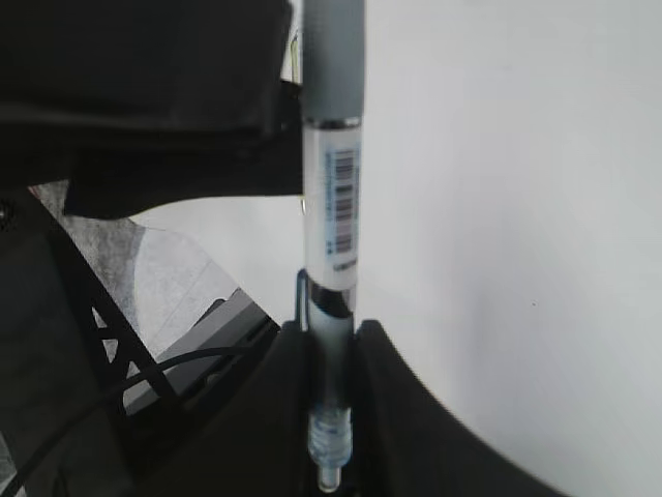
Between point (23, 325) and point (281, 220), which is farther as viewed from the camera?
point (23, 325)

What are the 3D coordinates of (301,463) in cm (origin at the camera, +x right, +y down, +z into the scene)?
(-0.4, 3.2, 7.0)

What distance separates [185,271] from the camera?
116.2 centimetres

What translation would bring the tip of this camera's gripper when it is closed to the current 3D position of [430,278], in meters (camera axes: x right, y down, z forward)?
(0.069, 0.008, 0.231)

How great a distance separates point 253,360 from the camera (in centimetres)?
67.4

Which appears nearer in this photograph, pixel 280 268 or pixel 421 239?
pixel 421 239

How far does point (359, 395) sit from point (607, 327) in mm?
279

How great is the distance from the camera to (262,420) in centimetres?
7.6

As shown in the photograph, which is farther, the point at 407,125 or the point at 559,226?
the point at 407,125

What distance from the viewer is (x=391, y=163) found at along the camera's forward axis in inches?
14.13

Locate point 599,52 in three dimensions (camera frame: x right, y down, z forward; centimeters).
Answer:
(16.6, -11.1, 32.0)

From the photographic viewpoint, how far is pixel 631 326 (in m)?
0.315

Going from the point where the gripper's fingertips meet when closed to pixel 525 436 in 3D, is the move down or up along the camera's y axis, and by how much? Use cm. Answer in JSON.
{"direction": "down", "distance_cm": 10.9}

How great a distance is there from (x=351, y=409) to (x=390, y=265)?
0.254 metres

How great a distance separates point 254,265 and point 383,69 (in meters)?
0.173

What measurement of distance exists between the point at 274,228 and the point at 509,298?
0.573 feet

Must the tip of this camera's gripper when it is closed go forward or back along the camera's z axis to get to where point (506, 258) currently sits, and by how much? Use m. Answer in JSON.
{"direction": "forward", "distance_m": 0.216}

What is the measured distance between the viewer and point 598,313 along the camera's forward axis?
321 mm

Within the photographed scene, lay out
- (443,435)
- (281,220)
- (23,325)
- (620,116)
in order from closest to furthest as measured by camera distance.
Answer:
(443,435), (620,116), (281,220), (23,325)

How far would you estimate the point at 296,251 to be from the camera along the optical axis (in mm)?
381

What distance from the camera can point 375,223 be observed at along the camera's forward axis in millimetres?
363

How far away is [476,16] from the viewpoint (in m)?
0.342

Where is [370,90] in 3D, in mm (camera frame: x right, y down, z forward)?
(27, -99, 363)

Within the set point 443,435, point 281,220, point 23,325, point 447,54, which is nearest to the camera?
point 443,435

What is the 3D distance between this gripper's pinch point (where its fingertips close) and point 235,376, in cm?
56.6

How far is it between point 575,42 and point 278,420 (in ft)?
1.085

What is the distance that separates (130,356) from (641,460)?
42.2 cm
